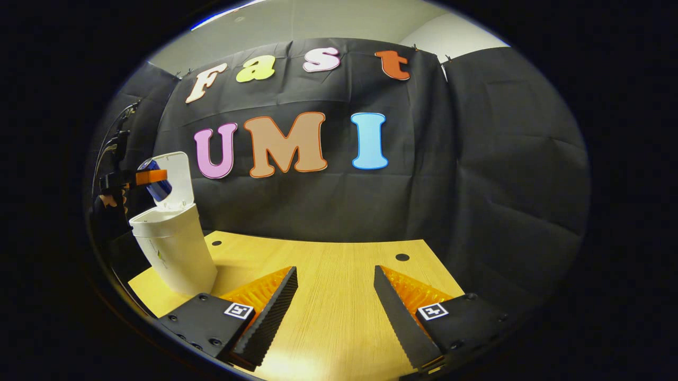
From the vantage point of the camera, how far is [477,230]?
60.2cm

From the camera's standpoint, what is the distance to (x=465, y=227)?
26.26 inches

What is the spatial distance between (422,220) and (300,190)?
0.585m

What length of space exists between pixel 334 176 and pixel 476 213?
69.0cm

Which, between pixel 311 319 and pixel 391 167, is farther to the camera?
pixel 391 167

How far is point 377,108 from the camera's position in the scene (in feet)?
2.031

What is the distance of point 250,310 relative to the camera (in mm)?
69

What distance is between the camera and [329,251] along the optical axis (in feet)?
2.132

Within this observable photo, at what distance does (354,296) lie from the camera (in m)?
0.400

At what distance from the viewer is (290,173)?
702 mm

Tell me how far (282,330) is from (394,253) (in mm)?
491

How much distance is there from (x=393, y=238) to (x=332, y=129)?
0.615 meters

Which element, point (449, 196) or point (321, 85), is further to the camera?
point (449, 196)

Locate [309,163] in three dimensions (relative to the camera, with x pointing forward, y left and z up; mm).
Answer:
(687, 97, 202)

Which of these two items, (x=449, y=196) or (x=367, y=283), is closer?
(x=367, y=283)

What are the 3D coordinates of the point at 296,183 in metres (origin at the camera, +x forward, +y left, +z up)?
(0.715, 0.151, 0.110)

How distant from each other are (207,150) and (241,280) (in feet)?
2.300

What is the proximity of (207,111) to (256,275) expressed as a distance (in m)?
0.933

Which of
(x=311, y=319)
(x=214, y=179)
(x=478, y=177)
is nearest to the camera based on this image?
(x=311, y=319)

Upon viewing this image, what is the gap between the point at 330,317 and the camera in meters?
0.325

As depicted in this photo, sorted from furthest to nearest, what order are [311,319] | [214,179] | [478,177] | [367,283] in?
1. [214,179]
2. [478,177]
3. [367,283]
4. [311,319]

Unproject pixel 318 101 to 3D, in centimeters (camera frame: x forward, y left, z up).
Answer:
(61.4, 6.1, 50.4)

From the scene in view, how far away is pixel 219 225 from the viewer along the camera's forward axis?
0.790m
